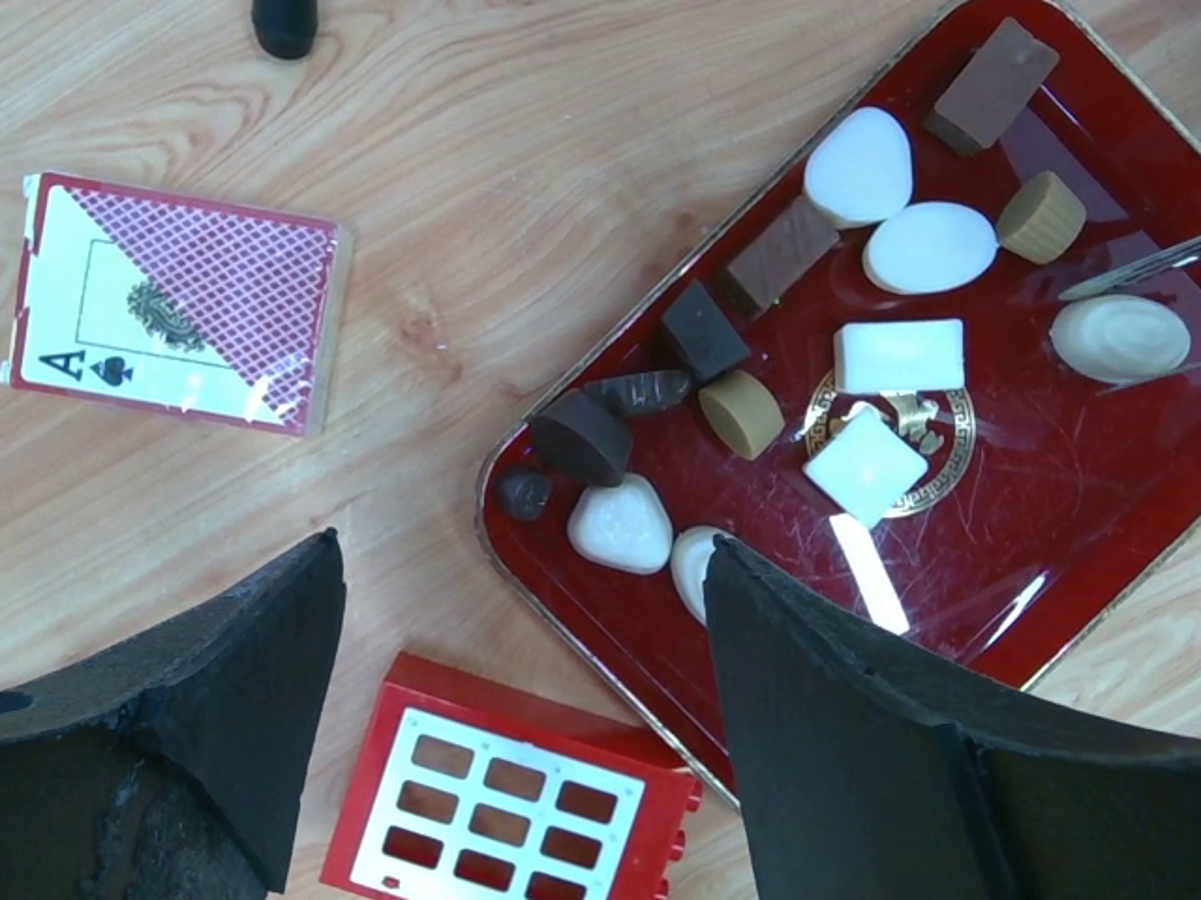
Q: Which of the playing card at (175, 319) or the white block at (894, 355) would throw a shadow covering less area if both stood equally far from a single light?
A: The white block.
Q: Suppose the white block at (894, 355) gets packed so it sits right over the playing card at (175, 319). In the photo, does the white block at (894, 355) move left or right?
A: Left.
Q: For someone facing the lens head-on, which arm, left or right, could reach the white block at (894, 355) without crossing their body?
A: Left.
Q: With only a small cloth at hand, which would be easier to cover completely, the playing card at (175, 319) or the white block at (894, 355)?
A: The white block.
